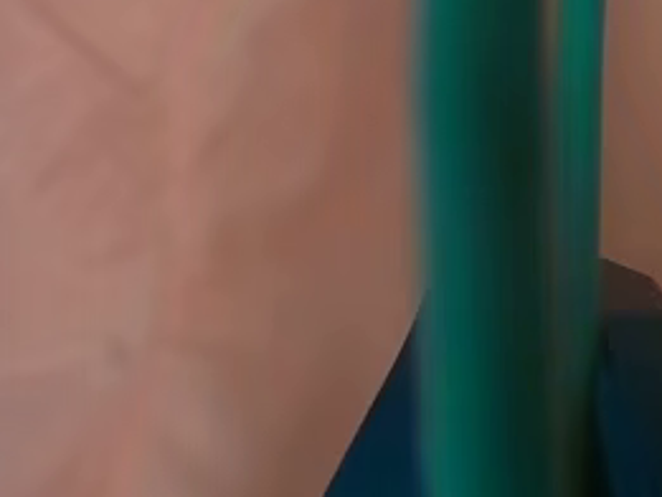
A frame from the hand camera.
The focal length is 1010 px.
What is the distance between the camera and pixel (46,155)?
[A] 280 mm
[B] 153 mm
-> [B] 153 mm
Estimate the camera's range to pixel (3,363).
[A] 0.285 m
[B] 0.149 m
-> [B] 0.149 m
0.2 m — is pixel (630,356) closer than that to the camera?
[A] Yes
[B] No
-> [A] Yes
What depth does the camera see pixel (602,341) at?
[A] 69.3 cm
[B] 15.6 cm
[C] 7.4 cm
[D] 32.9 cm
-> [C] 7.4 cm
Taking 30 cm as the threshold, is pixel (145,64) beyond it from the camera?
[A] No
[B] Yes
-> [A] No
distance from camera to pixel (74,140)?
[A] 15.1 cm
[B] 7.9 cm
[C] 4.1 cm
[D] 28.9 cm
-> [A] 15.1 cm
